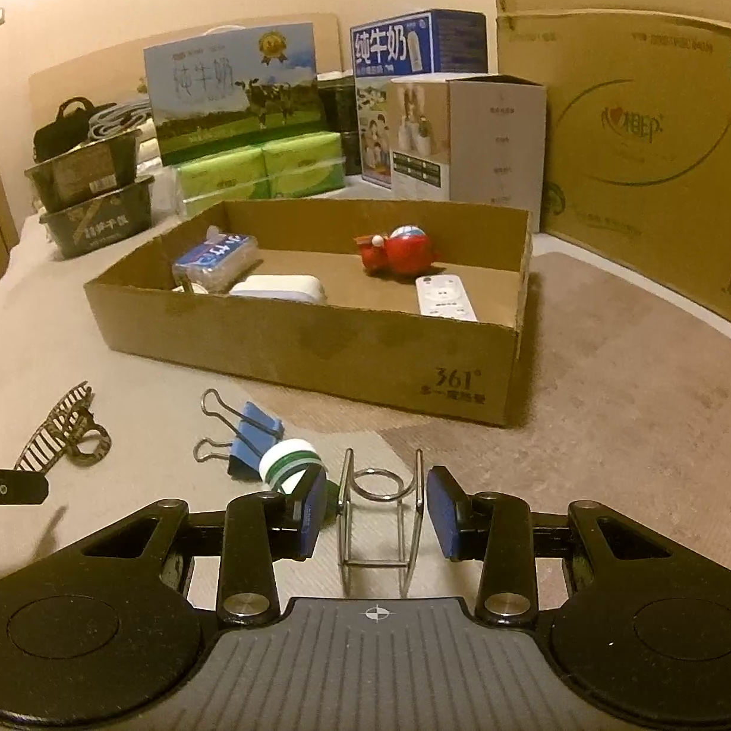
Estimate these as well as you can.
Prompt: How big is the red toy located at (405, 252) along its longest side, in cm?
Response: 6.6 cm

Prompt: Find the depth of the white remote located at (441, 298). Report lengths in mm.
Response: 340 mm

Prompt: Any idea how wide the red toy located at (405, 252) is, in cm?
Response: 4.1 cm

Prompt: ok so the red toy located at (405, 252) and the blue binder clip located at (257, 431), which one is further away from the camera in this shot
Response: the red toy

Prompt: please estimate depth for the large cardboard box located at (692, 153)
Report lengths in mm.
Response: 288 mm

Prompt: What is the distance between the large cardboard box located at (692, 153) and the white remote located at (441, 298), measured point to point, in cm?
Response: 27.6 cm

